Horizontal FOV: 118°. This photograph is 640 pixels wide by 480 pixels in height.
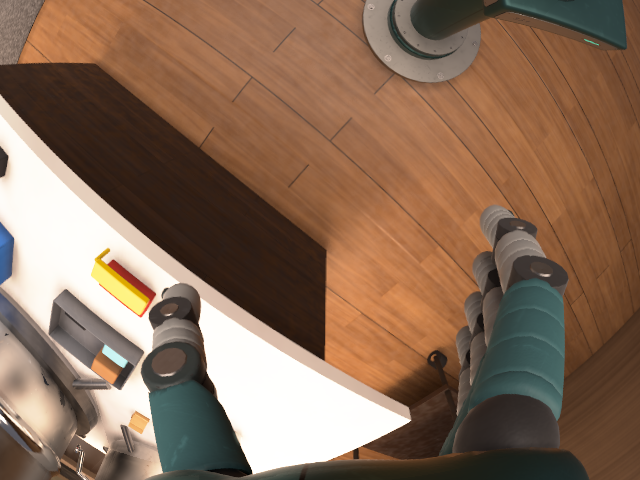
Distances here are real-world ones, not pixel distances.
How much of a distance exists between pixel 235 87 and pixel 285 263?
721mm

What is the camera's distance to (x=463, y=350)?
140 millimetres

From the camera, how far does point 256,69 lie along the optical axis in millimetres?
1066

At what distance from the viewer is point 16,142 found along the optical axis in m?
0.35

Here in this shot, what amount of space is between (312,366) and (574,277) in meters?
1.81

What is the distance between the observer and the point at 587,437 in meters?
1.37

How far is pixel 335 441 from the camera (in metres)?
0.67

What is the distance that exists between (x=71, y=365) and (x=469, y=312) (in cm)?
93.7

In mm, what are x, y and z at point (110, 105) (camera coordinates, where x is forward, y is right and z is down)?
(896, -782, -502)

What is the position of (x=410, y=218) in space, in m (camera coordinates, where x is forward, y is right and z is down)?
(1.321, 0.398, -0.095)

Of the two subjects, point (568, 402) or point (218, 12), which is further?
point (568, 402)

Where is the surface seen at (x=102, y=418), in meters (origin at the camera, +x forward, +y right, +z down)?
(0.725, -0.718, 0.590)

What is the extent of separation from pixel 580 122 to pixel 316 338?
1566 millimetres

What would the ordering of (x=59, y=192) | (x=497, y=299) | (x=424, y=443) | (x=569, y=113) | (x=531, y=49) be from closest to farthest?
(x=497, y=299) → (x=59, y=192) → (x=531, y=49) → (x=569, y=113) → (x=424, y=443)

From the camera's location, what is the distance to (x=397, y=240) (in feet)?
4.49

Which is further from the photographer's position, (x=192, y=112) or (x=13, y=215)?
(x=192, y=112)

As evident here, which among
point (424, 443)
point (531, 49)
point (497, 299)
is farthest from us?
point (424, 443)

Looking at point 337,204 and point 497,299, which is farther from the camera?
point 337,204

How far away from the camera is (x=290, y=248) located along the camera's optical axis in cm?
115.0

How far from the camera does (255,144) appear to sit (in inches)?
47.22

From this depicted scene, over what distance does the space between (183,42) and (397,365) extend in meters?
2.01

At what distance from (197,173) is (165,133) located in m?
0.25

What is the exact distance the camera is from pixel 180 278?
47.1 centimetres
